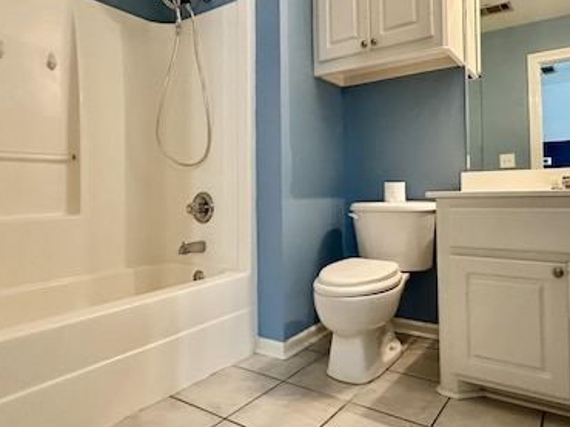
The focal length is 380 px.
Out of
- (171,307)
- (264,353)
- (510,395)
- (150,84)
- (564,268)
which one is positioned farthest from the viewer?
(150,84)

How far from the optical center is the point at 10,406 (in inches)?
48.4

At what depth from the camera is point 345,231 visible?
223 cm

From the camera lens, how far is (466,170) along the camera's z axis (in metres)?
1.79

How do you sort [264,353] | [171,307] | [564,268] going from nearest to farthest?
[564,268] → [171,307] → [264,353]

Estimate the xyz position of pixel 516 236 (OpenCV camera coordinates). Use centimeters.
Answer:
(79, 8, 119)

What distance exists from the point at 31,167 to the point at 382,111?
1761mm

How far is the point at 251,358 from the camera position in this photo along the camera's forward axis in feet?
6.22

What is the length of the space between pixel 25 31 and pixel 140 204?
0.97 metres

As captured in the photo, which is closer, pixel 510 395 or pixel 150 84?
pixel 510 395

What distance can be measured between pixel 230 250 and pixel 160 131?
0.84 m

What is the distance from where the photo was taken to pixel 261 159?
188 cm

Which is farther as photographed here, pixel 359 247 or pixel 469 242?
pixel 359 247

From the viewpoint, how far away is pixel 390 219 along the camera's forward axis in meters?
1.74

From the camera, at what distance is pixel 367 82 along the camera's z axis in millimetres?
2103

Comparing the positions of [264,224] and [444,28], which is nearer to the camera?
[444,28]

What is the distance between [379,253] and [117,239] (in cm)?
140

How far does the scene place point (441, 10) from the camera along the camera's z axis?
1533 millimetres

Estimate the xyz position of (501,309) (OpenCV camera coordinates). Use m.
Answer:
(0.75, 0.32, 1.23)

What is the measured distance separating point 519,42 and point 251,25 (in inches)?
50.8

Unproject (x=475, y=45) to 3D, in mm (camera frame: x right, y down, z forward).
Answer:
(946, -833, 1684)

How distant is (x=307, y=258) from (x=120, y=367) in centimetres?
90

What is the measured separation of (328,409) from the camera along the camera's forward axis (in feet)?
4.59
